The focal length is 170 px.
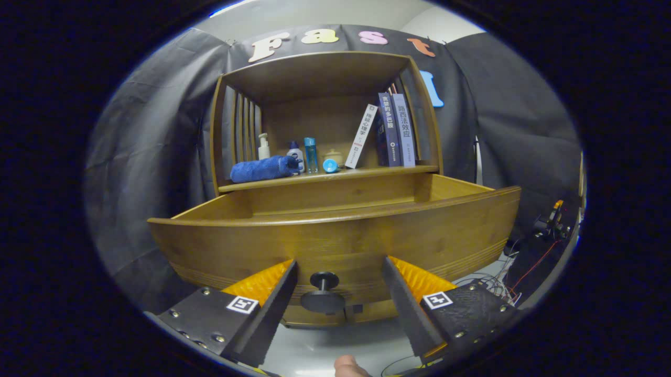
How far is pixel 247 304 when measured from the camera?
61 mm

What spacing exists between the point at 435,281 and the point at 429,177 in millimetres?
328

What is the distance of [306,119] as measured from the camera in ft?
2.063

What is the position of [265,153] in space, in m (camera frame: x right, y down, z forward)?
(-0.266, -0.171, 0.559)

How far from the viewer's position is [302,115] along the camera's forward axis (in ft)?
2.049

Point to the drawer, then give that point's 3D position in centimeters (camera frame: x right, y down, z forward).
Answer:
[335,230], at (-0.3, 3.2, 13.4)

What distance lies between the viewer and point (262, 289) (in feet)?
0.286

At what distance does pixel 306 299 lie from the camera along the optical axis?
10.7cm

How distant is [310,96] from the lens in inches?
22.99

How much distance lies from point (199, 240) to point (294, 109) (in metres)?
0.673

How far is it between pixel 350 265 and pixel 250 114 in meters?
0.649

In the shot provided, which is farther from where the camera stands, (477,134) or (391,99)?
(477,134)

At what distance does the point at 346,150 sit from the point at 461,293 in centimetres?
65.7

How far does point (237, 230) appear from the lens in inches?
5.19

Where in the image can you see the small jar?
(332, 156)

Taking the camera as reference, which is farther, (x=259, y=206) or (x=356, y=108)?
(x=356, y=108)

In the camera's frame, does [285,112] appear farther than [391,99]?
Yes

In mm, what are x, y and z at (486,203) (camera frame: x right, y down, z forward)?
(161, 10, 137)

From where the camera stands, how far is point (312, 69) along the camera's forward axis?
381mm
